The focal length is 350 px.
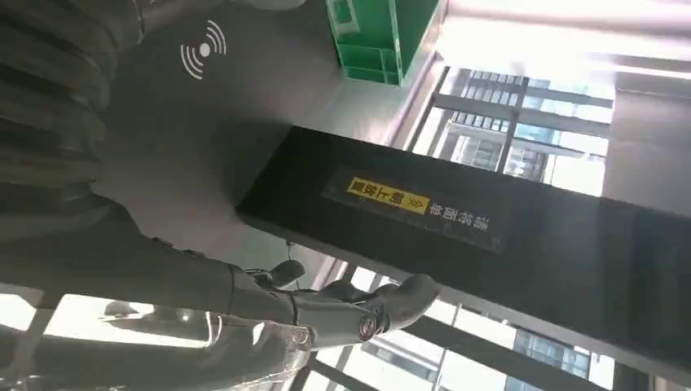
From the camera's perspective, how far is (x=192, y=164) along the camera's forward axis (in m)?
0.31

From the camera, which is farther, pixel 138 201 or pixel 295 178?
pixel 295 178

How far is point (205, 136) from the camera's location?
31.3 centimetres

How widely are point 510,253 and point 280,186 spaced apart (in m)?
0.24

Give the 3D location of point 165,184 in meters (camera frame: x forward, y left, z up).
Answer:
(0.289, 0.149, 0.011)

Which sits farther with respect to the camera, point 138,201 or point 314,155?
point 314,155

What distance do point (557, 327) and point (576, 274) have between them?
1.89 inches

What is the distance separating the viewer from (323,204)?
14.38 inches

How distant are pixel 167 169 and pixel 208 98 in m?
0.07

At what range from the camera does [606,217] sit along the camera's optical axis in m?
0.31

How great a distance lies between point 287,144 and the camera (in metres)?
0.42

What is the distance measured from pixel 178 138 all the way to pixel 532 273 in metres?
0.31

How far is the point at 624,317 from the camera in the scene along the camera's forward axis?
0.875ft

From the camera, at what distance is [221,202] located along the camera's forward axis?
0.36 metres

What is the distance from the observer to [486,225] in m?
0.32

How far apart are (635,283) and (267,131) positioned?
0.37m

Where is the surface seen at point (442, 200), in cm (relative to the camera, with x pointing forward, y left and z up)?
(34.4, -9.4, -0.3)

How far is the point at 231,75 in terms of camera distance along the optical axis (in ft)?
1.04

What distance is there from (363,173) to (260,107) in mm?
128

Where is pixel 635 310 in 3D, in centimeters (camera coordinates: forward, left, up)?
(26.8, -22.2, -8.7)
